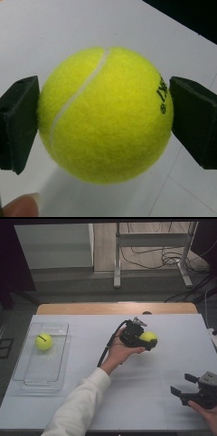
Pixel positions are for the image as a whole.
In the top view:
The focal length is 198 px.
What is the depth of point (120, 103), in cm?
8.3
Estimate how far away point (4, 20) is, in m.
0.259
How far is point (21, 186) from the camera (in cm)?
16.2
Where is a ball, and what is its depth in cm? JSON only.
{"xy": [105, 115], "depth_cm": 8.2}
